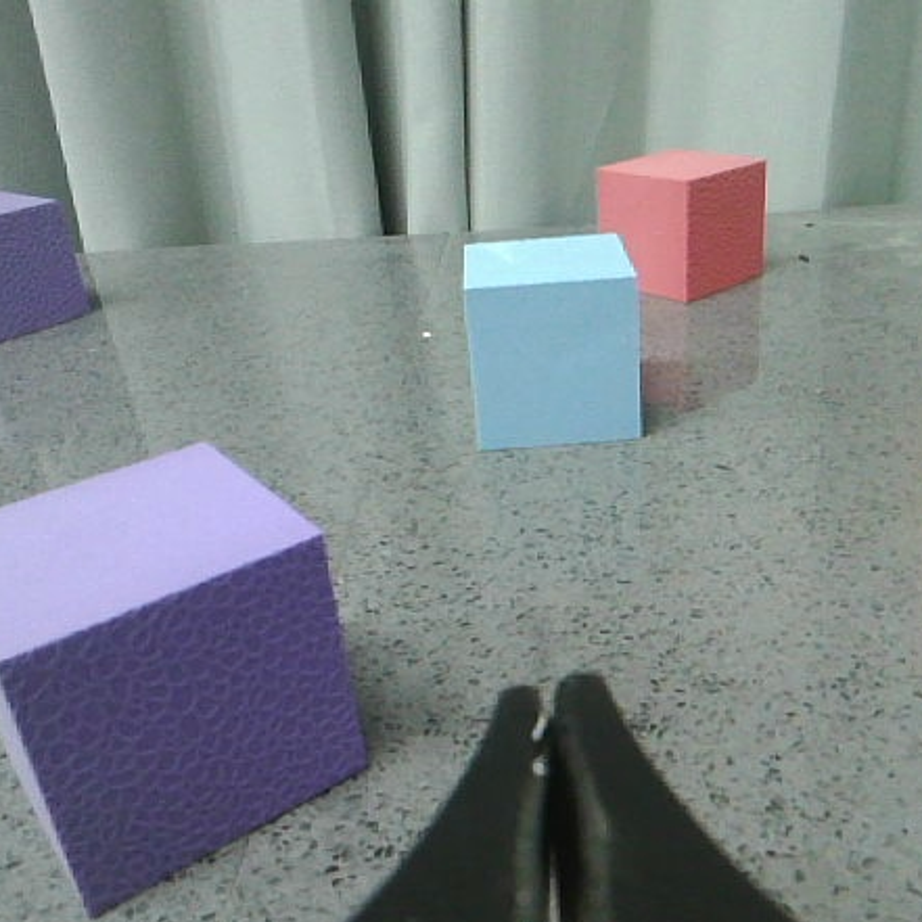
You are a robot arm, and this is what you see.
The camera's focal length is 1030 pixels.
Approach-axis distance from fingertips to the blue block near 552,302, please.
=> 25.3 cm
Please estimate how far the pink cube near 686,208 lies ahead of the gripper tips along its pointing axis.
=> 40.8 cm
What vertical correction in the tool frame aligns the tool tip with the pink cube near 686,208?
=> 1.9 cm up
what's the side-to-side gap from the fingers to the blue block near 552,302
=> 0.2 cm left
